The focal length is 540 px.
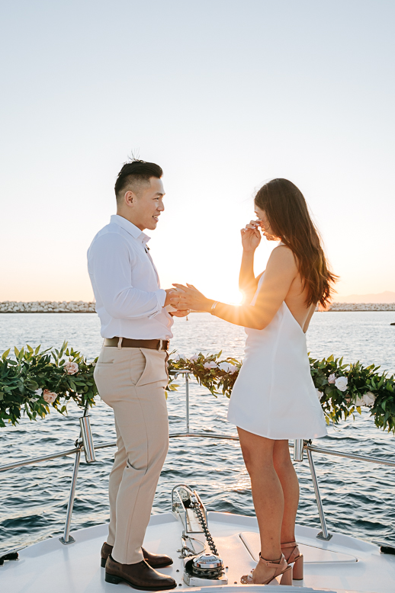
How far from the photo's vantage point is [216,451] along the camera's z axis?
1119 cm

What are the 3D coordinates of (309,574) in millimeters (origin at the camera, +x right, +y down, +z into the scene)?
(563, 1402, 2694)

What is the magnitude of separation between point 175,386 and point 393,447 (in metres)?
9.45

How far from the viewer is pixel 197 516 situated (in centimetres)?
305

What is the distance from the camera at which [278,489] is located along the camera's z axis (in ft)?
7.96

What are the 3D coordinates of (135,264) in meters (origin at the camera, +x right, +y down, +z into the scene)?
(-0.31, -0.16, 2.74)

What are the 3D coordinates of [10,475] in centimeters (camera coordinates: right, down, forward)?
(-317, 303, 913)

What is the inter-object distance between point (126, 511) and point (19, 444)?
34.4 ft

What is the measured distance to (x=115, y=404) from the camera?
2.66 metres

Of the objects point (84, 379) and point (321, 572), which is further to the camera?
point (84, 379)

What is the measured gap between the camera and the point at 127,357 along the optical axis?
104 inches

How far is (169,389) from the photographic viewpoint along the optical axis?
12.3ft

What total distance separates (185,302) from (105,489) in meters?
6.82

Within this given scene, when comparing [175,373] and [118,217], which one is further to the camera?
[175,373]

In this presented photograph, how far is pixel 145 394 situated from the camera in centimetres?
264

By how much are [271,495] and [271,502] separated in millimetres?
30

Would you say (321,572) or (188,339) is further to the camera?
(188,339)

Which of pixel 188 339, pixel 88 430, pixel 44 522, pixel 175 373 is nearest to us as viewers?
pixel 88 430

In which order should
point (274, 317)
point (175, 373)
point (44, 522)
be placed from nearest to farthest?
point (274, 317) < point (175, 373) < point (44, 522)

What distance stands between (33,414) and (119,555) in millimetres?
982

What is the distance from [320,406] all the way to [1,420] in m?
1.82

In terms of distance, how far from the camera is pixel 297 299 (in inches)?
98.7

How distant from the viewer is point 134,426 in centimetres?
262
